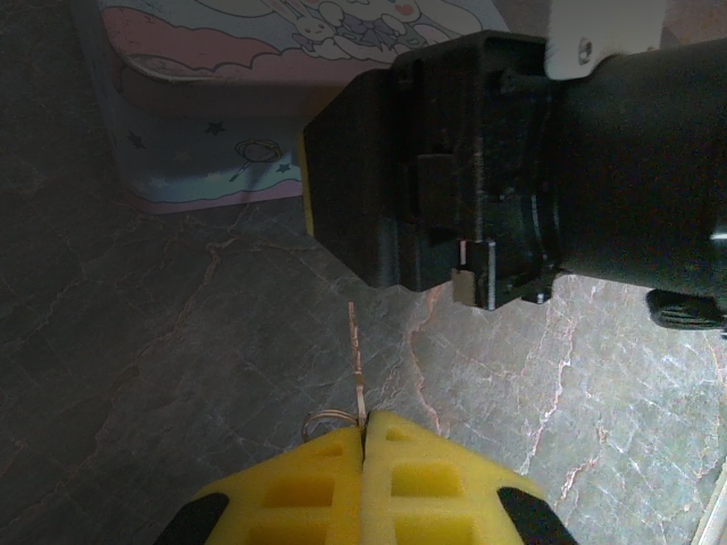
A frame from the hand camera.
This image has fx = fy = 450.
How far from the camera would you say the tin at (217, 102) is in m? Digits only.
0.127
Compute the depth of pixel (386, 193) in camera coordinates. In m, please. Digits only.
0.119
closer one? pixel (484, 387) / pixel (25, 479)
pixel (25, 479)
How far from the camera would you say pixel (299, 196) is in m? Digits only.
0.211
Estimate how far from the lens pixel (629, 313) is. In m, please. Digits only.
0.283
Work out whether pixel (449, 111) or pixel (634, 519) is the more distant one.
pixel (634, 519)
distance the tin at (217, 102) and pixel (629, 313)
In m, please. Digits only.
0.275
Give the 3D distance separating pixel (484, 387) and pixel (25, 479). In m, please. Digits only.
0.177
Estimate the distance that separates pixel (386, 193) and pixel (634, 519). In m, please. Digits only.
0.215
